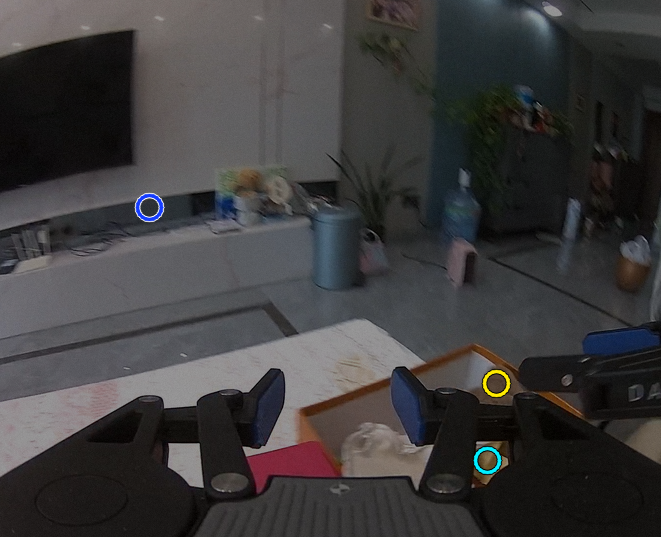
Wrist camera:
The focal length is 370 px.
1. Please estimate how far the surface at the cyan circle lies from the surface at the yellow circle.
0.11 m
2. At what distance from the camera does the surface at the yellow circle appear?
0.43 m
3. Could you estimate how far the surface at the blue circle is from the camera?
1.73 m
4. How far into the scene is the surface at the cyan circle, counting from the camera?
0.35 m
